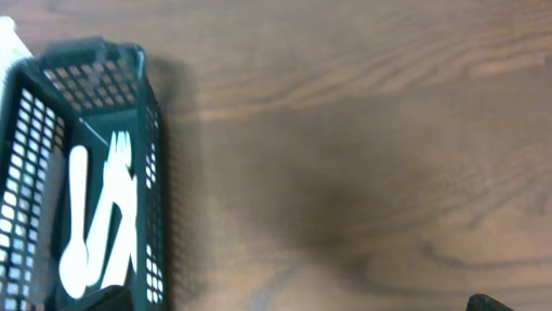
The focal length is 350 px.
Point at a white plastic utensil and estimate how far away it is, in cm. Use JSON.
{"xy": [74, 259], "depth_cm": 32.8}
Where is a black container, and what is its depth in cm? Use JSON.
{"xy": [78, 96], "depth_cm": 37.5}
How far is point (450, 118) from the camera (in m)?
0.39
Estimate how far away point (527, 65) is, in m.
0.42
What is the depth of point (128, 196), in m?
0.35
